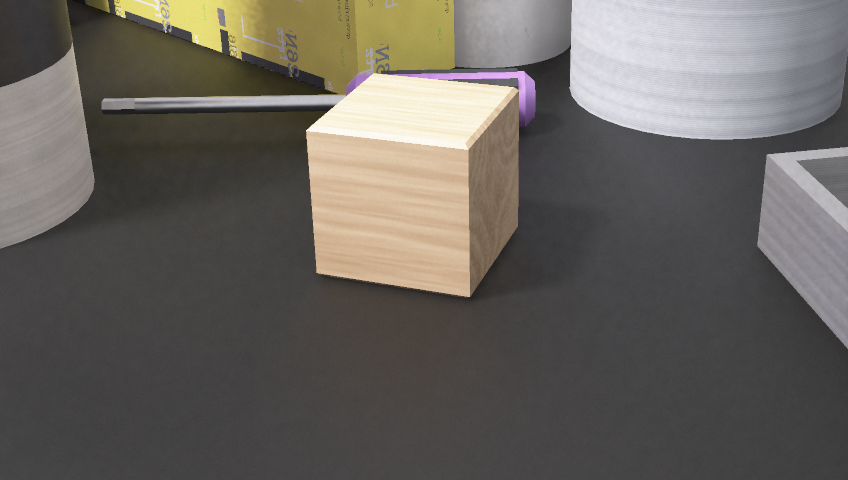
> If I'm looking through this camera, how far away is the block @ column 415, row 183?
roughly 27.2 cm
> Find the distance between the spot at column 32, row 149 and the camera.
roughly 30.9 cm
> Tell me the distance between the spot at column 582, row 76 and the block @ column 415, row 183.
roughly 12.6 cm
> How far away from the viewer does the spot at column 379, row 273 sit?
roughly 28.6 cm
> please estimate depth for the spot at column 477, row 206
roughly 27.6 cm
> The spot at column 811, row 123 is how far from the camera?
roughly 36.6 cm
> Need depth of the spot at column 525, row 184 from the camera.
roughly 33.6 cm
